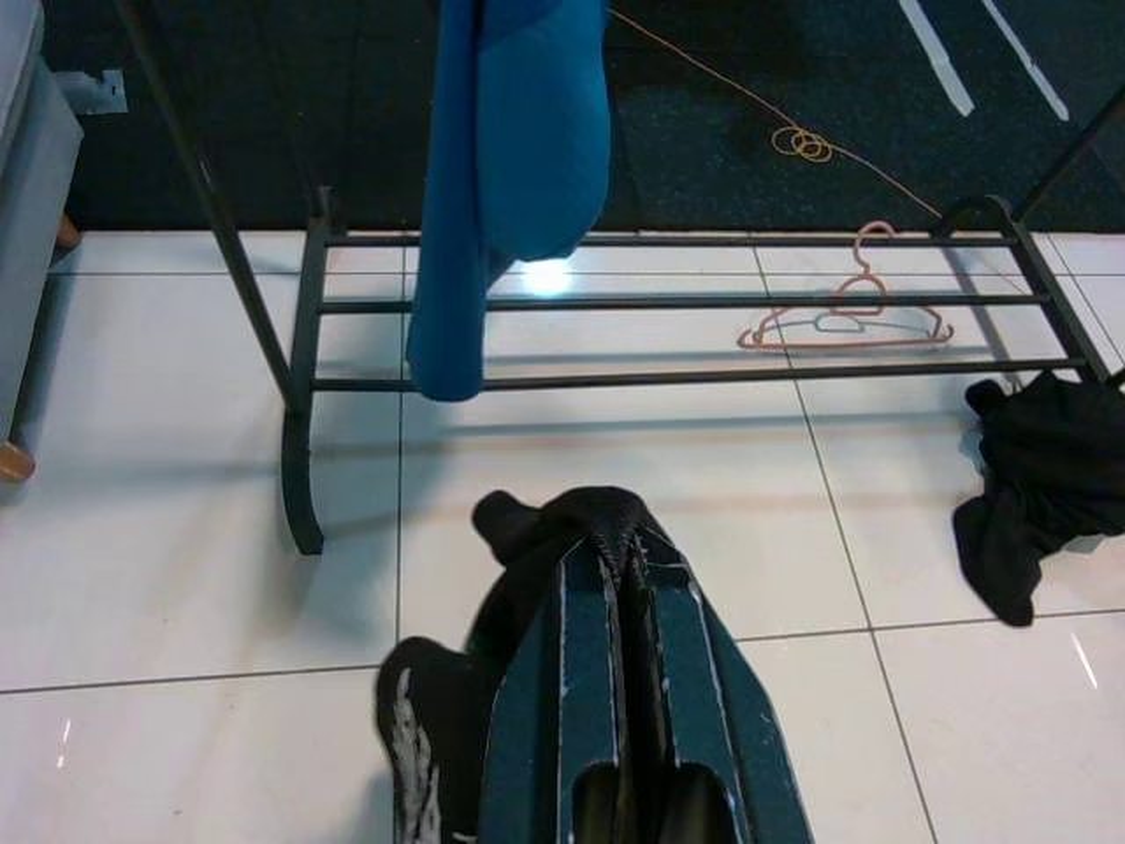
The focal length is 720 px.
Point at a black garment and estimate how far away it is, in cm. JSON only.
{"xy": [1052, 447], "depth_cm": 87.1}
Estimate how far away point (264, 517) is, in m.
0.798
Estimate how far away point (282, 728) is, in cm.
67.7
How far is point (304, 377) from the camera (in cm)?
74.0
